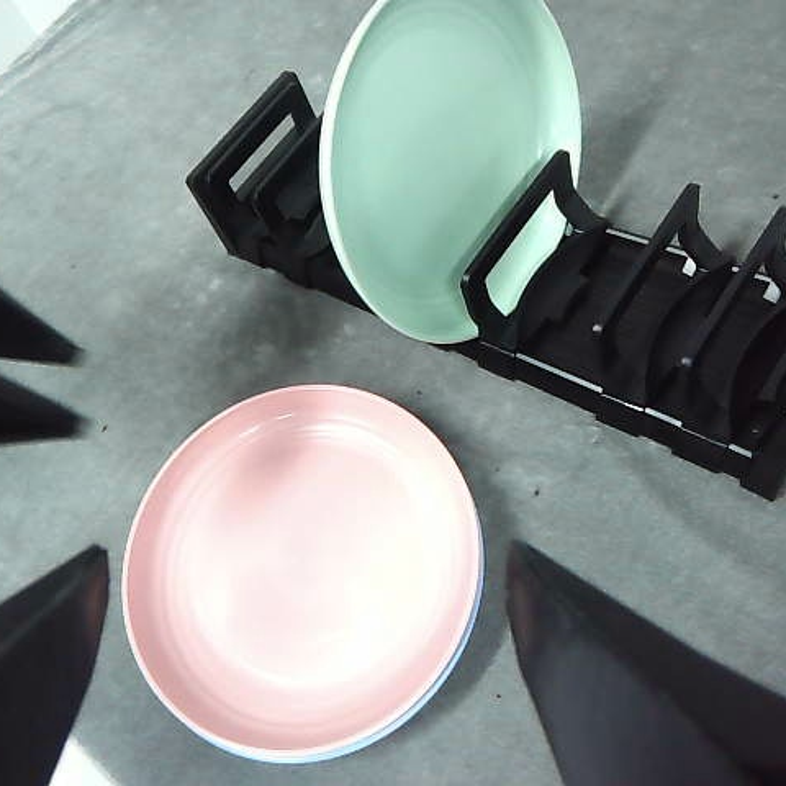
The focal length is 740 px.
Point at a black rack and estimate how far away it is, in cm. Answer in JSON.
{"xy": [645, 369], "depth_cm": 39.1}
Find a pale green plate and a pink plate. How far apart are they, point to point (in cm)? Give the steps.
Pale green plate: pixel (452, 99), depth ≈ 41.4 cm
Pink plate: pixel (300, 588), depth ≈ 41.2 cm
Difference in the image plane ≈ 28.6 cm
Depth difference = 41.4 - 41.2 = 0.2 cm
Straight-line distance = √(difference in the image plane² + depth difference²) = √(28.6² + 0.2²) = 28.6 cm
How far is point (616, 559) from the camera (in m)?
0.375
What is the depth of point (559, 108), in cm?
44.9
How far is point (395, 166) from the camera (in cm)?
40.0
